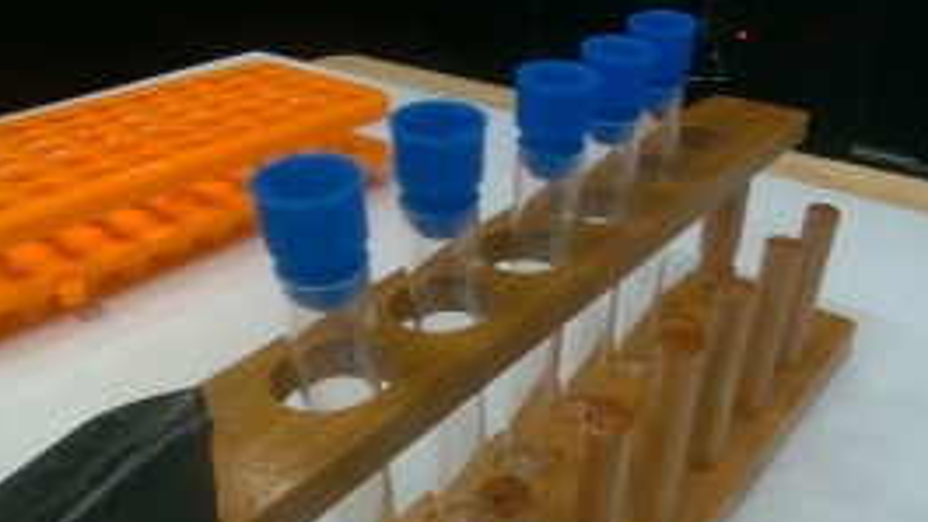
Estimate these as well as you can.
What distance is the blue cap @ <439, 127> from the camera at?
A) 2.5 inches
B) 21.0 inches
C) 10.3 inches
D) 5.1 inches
D) 5.1 inches
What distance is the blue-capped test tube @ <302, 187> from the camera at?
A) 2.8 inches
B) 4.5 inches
B) 4.5 inches
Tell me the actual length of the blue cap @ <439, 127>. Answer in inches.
0.9 inches.
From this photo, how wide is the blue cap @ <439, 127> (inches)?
0.5 inches.
